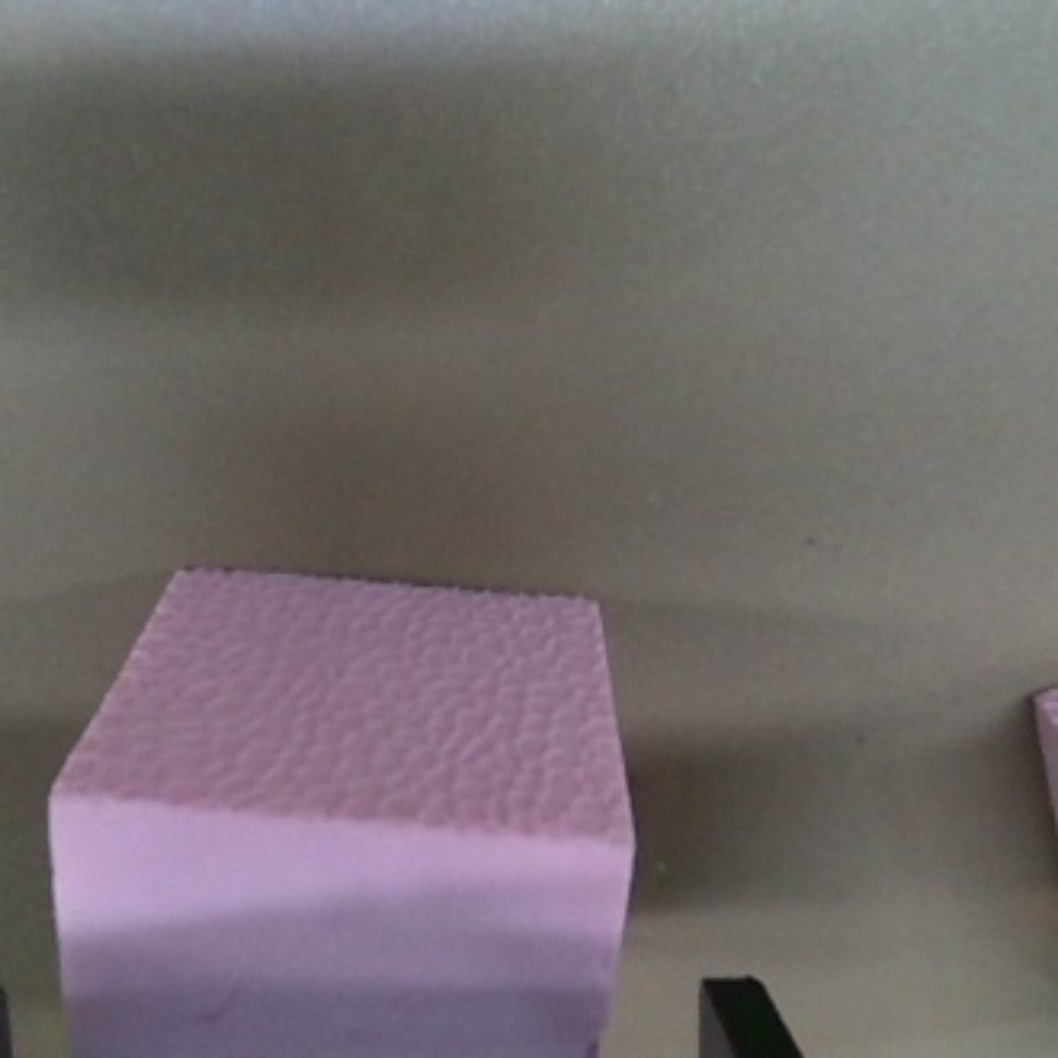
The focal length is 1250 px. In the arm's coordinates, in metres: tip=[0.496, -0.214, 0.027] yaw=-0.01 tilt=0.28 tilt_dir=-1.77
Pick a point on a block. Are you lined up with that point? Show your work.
Block: pixel (344, 812)
Spot straight below the gripper: (358, 1005)
Offset right in the picture ~ 0.003 m
Offset up in the picture ~ 0.044 m
Picture right, in the arm's axes = (cos(yaw), sin(yaw)) = (cos(-0.01), sin(-0.01)) = (1.000, -0.010)
Picture up, in the arm's axes = (-sin(yaw), cos(yaw)) = (0.010, 1.000)
Move = offset right * picture right + offset up * picture up = 0.003 * (1.000, -0.010) + 0.044 * (0.010, 1.000) = (0.003, 0.044) m
Goal = tip + move = (0.496, -0.214) + (0.003, 0.044) = (0.499, -0.170) m
Length of the move = sqrt(0.003**2 + 0.044**2) = 0.044 m
Lined up (within 0.02 m)? 0.044 >= 0.02, so no
